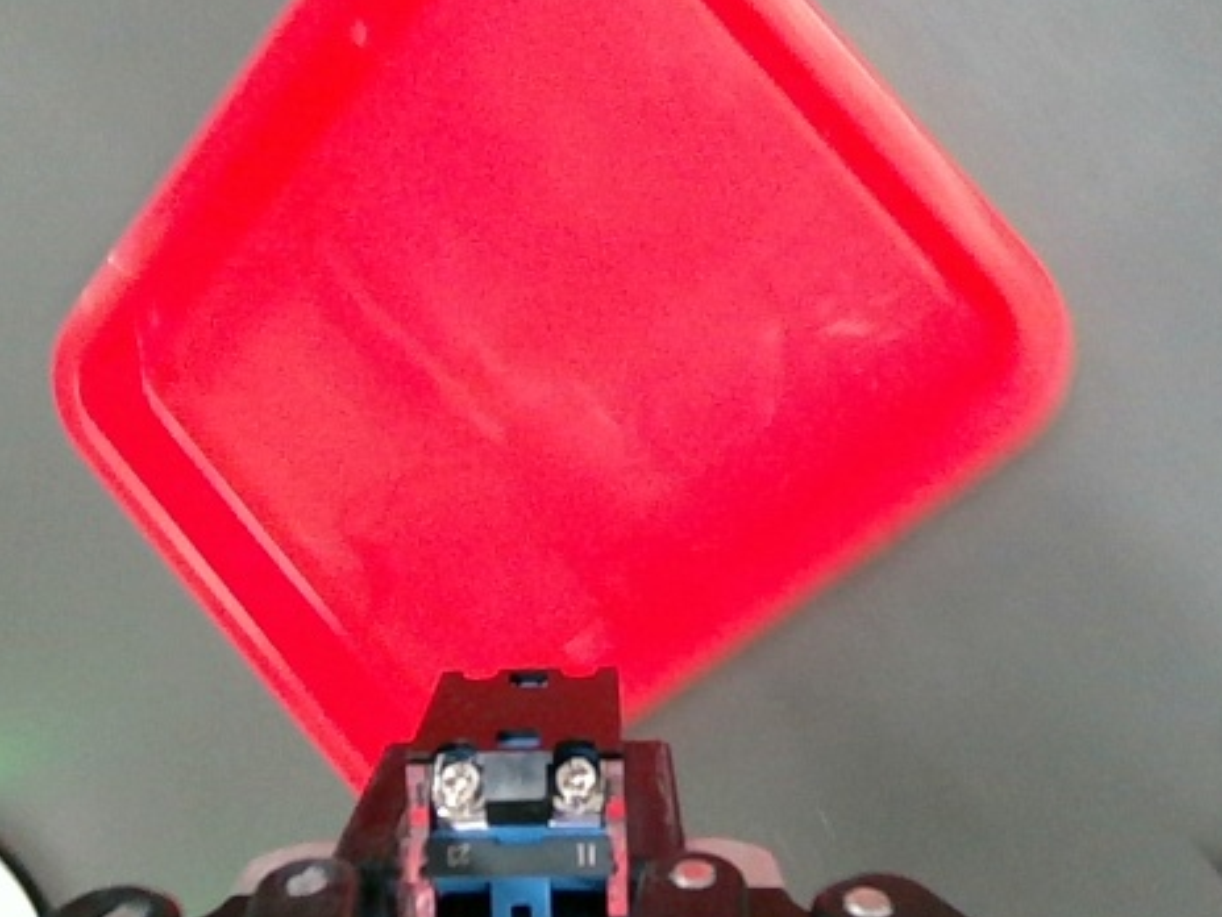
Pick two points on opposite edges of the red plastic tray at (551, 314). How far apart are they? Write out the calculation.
True size: about 26.8 cm
Edge pixels: (272, 33), (775, 615)
Size in the image = sqrt((775 - 272)^2 + (615 - 33)^2) = 769 px
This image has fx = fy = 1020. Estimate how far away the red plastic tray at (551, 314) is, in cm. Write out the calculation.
Depth = focal length * true size / size in the image = 1020 * 26.8 / 769 = 35.5 cm
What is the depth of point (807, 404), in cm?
35.1
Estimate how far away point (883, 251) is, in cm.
33.0
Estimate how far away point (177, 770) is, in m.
0.505
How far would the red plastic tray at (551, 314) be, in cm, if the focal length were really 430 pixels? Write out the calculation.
Depth = focal length * true size / size in the image = 430 * 26.8 / 769 = 15.0 cm
